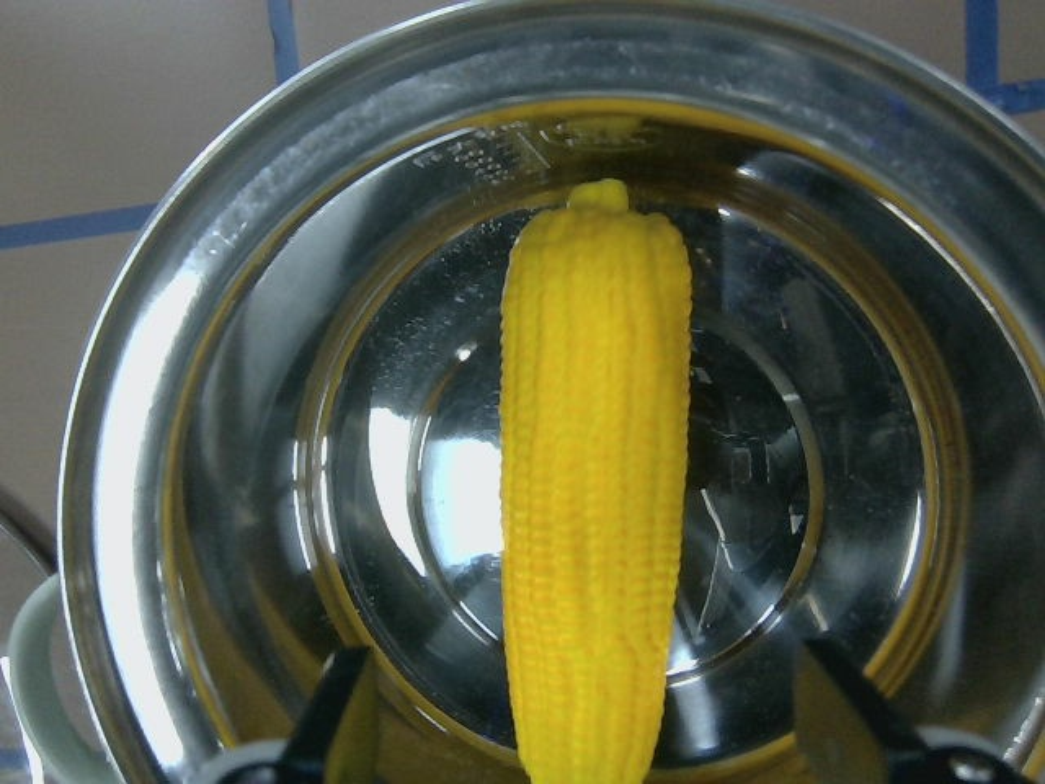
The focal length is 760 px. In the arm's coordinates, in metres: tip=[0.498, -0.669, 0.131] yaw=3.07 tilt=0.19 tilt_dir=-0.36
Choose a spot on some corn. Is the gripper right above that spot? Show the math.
Corn: at (596, 289)
Where the gripper would land: (598, 612)
Error right in the image ≈ 0.001 m
Error up in the image ≈ 0.082 m
Image right, in the arm's axes = (cos(yaw), sin(yaw)) = (cos(3.07), sin(3.07)) = (-0.997, 0.072)
Image up, in the arm's axes = (-sin(yaw), cos(yaw)) = (-0.072, -0.997)
Move = error right × image right + error up × image up = 0.001 × (-0.997, 0.072) + 0.082 × (-0.072, -0.997) = (-0.007, -0.082) m
Target = tip + move = (0.498, -0.669) + (-0.007, -0.082) = (0.491, -0.751) m
Distance to move = √((-0.007)² + (-0.082)²) = 0.082 m
Lined up (within 0.02 m)? 0.082 ≥ 0.02, so no
